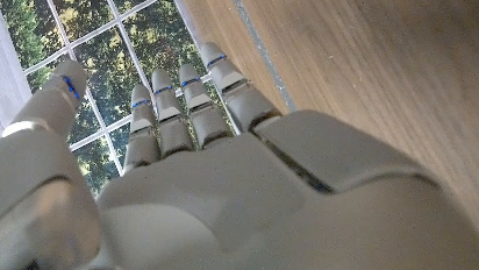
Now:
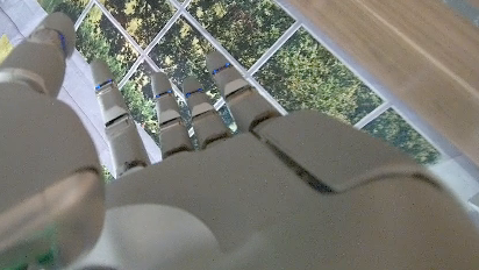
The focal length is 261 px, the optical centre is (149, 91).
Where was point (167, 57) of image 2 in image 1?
[90, 59]
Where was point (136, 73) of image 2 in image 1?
[55, 62]
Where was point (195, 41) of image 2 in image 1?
[121, 55]
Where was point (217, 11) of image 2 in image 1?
[149, 36]
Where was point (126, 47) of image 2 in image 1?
[53, 32]
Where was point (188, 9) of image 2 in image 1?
[124, 23]
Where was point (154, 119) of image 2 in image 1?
hidden
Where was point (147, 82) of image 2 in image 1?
hidden
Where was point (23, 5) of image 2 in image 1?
out of view
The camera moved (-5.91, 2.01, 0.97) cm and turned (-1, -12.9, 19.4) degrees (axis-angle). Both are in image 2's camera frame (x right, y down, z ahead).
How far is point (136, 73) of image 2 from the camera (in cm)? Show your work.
Same point in image 1: (55, 62)
Lens distortion: small
With the camera's turn undone = (55, 62) rotated by (1, 12.9, -19.4) degrees = (112, 81)
Parallax in x = 112 − 136 = -24 px
Pixels from centre = 112 − 149 = -37 px
Depth = (focal length × move right − pixels from centre × move ahead) ÷ parallax = (261 × (-5.91) − (-37) × 0.97) ÷ (-24) = (-1542.51 − (-35.89)) ÷ (-24) = -1506.62 ÷ (-24) = 62.8 cm
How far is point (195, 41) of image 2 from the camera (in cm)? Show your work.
Same point in image 1: (121, 55)
Lens distortion: small
With the camera's turn undone = (121, 55) rotated by (1, 12.9, -19.4) degrees = (168, 52)
Parallax in x = 168 − 195 = -27 px
Pixels from centre = 168 − 149 = 19 px
Depth = (focal length × move right − pixels from centre × move ahead) ÷ parallax = (261 × (-5.91) − 19 × 0.97) ÷ (-27) = (-1542.51 − 18.43) ÷ (-27) = -1560.94 ÷ (-27) = 57.8 cm
